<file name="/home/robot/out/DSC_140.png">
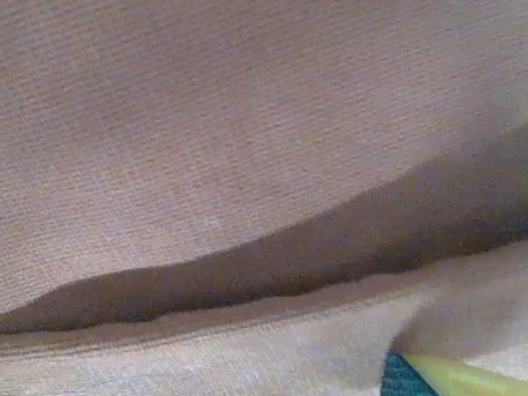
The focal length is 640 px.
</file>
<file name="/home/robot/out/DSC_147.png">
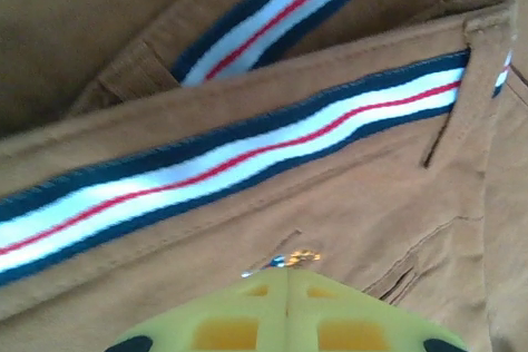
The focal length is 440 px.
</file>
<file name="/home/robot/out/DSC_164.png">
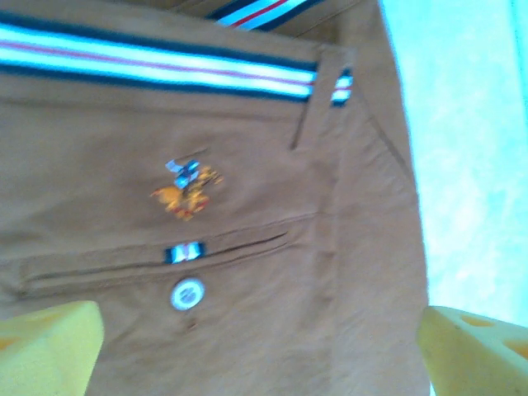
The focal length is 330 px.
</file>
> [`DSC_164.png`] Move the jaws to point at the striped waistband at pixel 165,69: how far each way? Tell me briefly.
About 4 centimetres to the left and 6 centimetres up.
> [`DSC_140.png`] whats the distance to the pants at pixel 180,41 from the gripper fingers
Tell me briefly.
About 5 centimetres.
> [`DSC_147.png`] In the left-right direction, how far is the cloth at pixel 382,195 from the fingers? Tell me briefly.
About 4 centimetres to the right.
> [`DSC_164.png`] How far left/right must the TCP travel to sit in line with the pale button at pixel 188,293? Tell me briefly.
Roughly 4 centimetres to the left.
